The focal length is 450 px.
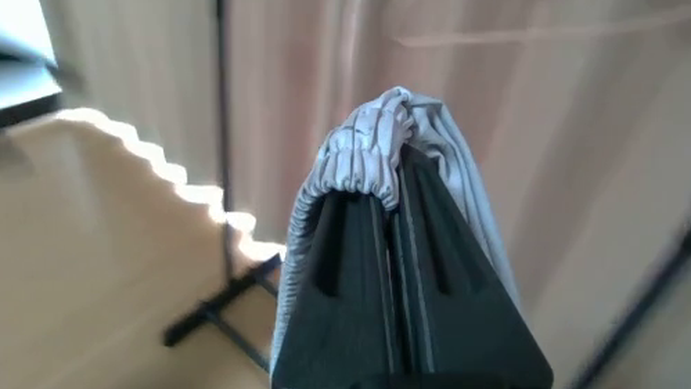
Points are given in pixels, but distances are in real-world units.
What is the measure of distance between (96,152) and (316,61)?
3.401ft

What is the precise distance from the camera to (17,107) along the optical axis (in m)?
1.600

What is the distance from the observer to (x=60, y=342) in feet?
3.369

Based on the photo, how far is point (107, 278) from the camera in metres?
1.152

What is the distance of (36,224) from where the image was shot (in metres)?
1.270

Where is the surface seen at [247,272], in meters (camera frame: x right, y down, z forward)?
(-0.256, 0.201, 1.184)

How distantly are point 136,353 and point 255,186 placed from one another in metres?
0.460

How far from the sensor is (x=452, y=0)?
63.3cm

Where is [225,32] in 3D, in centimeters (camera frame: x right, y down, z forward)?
(-24.1, -32.4, 88.5)

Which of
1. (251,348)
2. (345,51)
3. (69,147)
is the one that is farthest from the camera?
(69,147)

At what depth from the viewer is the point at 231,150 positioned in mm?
1109

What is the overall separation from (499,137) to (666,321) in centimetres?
41.6

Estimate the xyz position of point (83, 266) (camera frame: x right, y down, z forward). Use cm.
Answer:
(-68.2, 18.7, 117.7)

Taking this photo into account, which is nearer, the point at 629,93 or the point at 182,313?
the point at 629,93

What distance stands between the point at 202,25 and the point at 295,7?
26.5 centimetres

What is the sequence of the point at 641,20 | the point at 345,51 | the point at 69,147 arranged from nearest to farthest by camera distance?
the point at 641,20 → the point at 345,51 → the point at 69,147

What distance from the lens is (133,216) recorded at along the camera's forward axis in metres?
1.307

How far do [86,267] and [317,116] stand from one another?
2.480 feet

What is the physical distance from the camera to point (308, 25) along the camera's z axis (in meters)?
0.777

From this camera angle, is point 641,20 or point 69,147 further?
point 69,147

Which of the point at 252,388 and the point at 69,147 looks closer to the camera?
the point at 252,388

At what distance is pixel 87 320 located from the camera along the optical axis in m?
1.067

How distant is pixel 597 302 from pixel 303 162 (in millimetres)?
629
